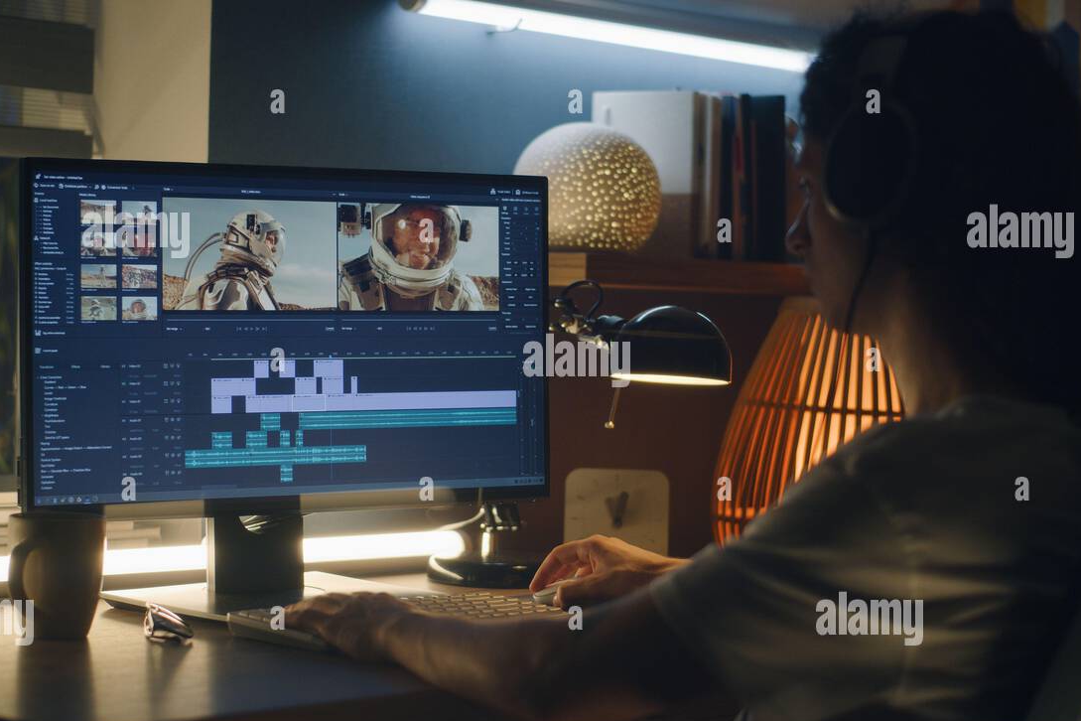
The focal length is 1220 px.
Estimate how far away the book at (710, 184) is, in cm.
183.2
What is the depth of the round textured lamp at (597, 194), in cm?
167.3
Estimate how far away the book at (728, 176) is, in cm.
183.5
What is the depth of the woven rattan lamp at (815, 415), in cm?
183.0
